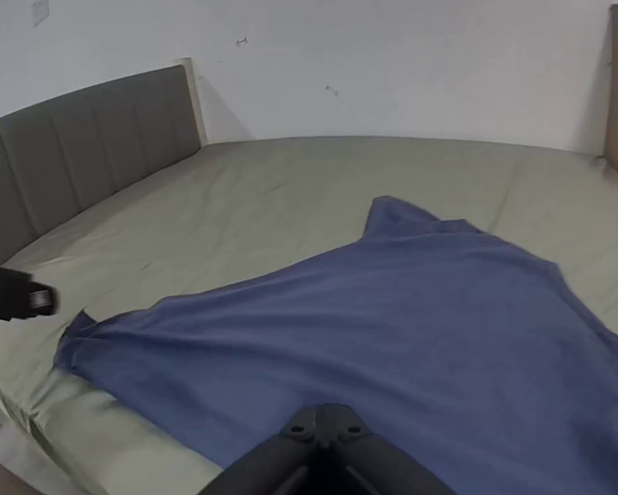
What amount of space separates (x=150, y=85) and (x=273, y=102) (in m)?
0.46

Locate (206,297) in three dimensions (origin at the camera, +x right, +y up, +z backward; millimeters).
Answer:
(-134, -64, -453)

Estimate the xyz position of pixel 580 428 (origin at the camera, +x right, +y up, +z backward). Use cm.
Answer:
(23.3, -15.5, -22.4)

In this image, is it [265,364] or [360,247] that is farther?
[360,247]

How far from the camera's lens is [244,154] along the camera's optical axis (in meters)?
1.18

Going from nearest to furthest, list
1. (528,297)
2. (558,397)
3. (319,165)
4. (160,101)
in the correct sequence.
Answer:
(558,397), (528,297), (319,165), (160,101)

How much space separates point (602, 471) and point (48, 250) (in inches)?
40.95

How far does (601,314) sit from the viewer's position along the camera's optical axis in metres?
0.34

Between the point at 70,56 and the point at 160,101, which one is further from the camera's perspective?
the point at 70,56

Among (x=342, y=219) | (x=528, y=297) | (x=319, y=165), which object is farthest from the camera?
(x=319, y=165)

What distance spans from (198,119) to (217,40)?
345 mm

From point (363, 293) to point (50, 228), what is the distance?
3.059 ft

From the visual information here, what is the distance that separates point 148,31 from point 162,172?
0.73 metres

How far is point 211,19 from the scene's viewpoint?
1.19 metres

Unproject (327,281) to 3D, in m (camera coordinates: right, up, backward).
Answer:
(0.024, -0.044, -0.462)

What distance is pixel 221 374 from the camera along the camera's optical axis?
343 millimetres

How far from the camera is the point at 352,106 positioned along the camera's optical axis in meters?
1.18

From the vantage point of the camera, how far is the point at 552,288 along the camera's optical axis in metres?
0.39

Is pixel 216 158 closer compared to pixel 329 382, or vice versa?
pixel 329 382

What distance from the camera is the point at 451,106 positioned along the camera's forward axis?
1046mm

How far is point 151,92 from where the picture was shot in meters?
1.15

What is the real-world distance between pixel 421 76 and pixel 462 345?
0.98 meters

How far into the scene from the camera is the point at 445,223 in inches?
22.14
